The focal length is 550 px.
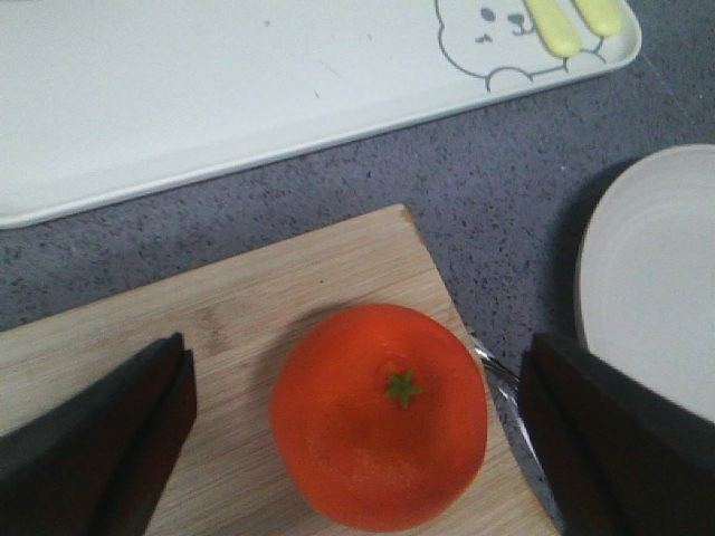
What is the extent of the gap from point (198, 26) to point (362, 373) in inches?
7.88

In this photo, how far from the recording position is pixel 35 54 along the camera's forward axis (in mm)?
249

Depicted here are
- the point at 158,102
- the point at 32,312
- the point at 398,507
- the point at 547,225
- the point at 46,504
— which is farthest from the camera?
the point at 547,225

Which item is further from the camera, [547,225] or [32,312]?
[547,225]

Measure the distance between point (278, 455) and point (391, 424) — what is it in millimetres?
60

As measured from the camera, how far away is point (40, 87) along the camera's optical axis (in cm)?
24.3

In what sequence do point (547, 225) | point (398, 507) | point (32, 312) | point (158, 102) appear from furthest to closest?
point (547, 225)
point (158, 102)
point (32, 312)
point (398, 507)

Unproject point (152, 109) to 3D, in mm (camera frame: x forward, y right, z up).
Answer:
(251, -94, 61)

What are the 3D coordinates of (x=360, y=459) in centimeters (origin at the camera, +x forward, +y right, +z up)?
(15.7, 0.1, -6.2)

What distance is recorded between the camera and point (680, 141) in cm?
32.7

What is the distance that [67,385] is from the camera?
0.191 metres

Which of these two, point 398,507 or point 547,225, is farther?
point 547,225

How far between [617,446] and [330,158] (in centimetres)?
20.6

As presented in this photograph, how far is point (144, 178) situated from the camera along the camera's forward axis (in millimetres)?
237

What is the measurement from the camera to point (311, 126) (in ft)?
0.868

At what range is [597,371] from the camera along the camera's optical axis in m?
0.088

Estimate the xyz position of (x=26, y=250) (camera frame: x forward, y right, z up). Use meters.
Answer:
(0.218, -0.131, -0.003)

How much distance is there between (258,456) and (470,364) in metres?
0.083

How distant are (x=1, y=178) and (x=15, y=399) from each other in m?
0.092

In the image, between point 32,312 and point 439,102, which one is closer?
point 32,312

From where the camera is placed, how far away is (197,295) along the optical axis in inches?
8.32

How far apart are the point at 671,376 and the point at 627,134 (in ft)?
0.452

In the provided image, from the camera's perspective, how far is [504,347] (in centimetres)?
25.2
